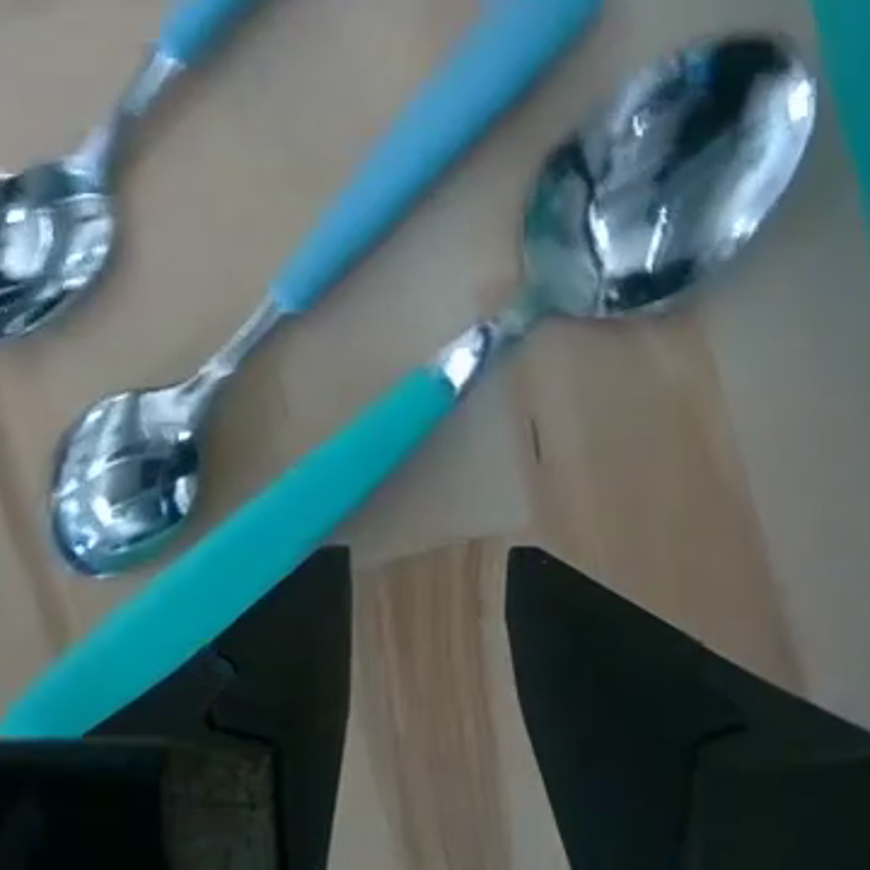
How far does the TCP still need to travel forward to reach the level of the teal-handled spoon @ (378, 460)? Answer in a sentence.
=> In the pointing direction, the distance still to close between the jaws and the teal-handled spoon @ (378, 460) is 3.8 cm.
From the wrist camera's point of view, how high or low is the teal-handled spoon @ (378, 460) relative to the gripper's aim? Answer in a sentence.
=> Looking through the wrist camera, the vertical separation between the gripper's forward line and the teal-handled spoon @ (378, 460) is 0.3 cm up.
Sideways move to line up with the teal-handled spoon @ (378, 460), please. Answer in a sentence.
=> The TCP must translate sideways to align with the teal-handled spoon @ (378, 460), by 0.7 cm left.
